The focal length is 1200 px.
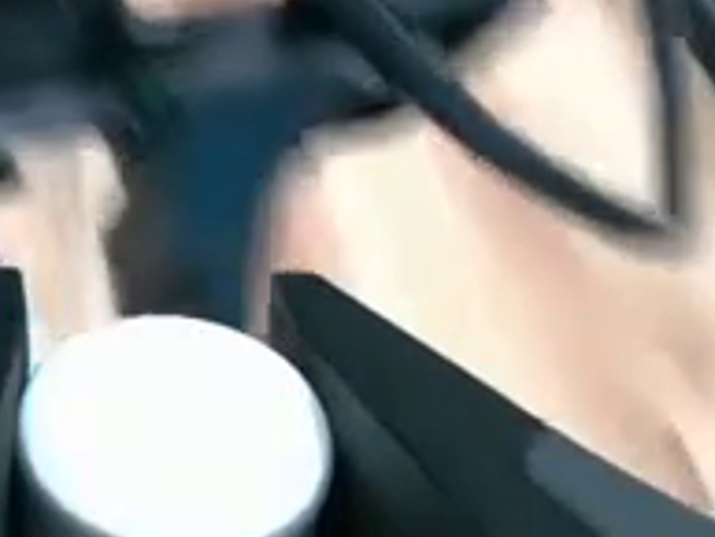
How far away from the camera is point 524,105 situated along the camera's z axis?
1.649ft

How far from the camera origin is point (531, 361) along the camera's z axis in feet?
1.326

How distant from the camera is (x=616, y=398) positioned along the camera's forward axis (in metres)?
0.404

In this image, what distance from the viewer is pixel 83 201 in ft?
1.288

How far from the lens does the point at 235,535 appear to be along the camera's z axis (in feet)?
0.265

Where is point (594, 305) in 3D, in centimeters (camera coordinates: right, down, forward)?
(7.3, 1.1, 43.1)

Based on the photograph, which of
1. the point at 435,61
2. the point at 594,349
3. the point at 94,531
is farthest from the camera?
the point at 594,349

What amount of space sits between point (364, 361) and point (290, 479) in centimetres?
1.0

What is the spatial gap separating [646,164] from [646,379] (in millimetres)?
112

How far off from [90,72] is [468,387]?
110 millimetres

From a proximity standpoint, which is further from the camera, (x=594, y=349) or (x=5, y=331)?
(x=594, y=349)

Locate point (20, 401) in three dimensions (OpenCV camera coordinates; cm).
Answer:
(-2.3, 1.0, 8.3)

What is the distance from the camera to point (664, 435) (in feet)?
1.307

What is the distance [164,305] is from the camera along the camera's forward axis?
181 mm

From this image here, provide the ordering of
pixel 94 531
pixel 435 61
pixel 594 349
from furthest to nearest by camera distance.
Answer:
1. pixel 594 349
2. pixel 435 61
3. pixel 94 531

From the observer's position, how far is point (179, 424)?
8.5cm

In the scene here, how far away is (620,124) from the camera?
50.9cm

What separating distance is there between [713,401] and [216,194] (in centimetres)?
27.0

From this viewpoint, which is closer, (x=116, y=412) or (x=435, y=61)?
(x=116, y=412)

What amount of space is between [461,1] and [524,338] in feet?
0.744

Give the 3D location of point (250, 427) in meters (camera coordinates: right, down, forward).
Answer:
(-0.008, 0.011, 0.087)

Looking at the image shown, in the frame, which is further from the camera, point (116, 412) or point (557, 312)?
point (557, 312)

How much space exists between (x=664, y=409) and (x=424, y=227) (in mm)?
91
